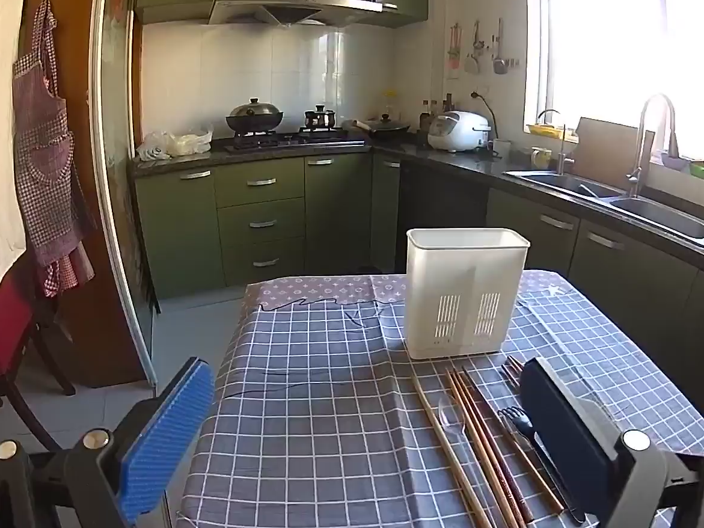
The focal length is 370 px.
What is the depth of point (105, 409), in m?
1.12
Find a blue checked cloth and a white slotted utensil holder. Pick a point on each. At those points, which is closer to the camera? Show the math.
Blue checked cloth: at (308, 467), depth: about 30.7 cm
White slotted utensil holder: at (465, 293), depth: about 42.5 cm
Comparison: 30.7 < 42.5
Closer to the camera: blue checked cloth
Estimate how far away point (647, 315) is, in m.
0.79
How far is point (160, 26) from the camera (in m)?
1.63
